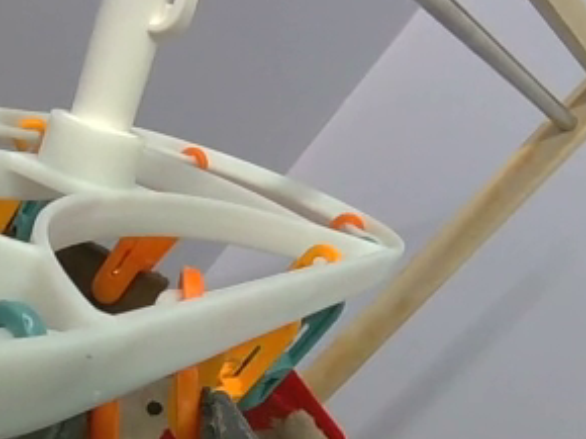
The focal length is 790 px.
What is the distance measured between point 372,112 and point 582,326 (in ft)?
0.95

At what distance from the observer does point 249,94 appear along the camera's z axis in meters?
0.76

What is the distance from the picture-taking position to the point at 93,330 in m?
0.10

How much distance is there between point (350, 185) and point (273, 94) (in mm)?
132

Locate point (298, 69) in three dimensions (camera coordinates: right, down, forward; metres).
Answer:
(0.002, -0.141, 0.782)

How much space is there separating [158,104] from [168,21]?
1.669ft

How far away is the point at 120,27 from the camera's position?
184 millimetres

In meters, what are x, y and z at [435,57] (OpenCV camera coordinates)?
(0.135, -0.154, 0.816)

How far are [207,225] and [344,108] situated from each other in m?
0.68

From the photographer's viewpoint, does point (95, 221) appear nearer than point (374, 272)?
Yes

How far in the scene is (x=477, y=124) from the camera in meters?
0.79

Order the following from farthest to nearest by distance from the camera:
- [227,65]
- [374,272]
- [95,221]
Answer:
[227,65]
[374,272]
[95,221]

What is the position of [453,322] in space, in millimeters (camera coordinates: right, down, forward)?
(152, 100, 778)

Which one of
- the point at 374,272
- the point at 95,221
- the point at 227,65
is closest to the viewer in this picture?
the point at 95,221

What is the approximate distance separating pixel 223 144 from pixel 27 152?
0.59 meters

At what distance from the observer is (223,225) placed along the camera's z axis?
0.654 feet

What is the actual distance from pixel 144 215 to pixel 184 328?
0.206ft

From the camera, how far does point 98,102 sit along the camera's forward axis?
18.6 cm

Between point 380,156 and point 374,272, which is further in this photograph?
point 380,156

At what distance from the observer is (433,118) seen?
810 millimetres

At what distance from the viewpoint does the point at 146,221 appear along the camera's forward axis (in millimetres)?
182

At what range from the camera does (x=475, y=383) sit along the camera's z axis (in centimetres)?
76.1
